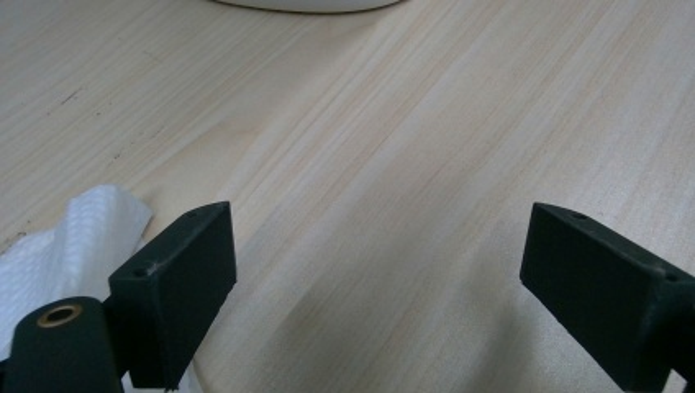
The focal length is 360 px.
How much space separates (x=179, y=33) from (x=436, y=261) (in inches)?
7.34

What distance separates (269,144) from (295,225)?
4.1 centimetres

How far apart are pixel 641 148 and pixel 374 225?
0.10m

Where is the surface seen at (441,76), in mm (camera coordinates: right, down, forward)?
(42, -54, 158)

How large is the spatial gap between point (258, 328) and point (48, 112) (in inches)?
6.57

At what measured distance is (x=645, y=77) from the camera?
143mm

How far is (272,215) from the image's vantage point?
137 millimetres

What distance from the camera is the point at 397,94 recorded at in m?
0.16

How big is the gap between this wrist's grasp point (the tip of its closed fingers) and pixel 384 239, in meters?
0.01

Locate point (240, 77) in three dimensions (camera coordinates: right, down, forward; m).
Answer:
(-0.053, -0.059, 0.175)

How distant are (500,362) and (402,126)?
0.09 metres

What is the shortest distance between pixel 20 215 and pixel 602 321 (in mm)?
211

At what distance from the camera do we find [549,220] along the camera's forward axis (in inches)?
3.17

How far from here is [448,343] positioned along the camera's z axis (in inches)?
4.26

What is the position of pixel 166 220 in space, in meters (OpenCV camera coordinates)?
(-0.073, 0.009, 0.142)

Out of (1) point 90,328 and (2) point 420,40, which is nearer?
(1) point 90,328

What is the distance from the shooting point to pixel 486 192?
12.9cm

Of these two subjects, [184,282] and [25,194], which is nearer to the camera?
[184,282]

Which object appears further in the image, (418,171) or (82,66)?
(82,66)

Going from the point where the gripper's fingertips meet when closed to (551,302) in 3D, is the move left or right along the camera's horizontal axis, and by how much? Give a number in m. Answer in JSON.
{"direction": "right", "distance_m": 0.039}

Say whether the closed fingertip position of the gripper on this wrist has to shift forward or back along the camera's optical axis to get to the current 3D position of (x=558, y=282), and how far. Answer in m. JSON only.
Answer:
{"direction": "back", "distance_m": 0.033}

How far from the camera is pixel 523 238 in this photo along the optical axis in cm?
12.0

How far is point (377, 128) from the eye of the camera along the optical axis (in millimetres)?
149

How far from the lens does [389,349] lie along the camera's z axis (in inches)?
4.32

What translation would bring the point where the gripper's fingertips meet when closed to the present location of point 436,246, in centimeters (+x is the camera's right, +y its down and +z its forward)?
(2.1, 1.0, 0.9)

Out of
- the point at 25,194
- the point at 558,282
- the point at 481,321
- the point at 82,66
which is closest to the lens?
the point at 558,282

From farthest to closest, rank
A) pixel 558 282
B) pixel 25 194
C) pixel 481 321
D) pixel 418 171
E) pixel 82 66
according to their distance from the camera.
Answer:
pixel 82 66 → pixel 25 194 → pixel 418 171 → pixel 481 321 → pixel 558 282
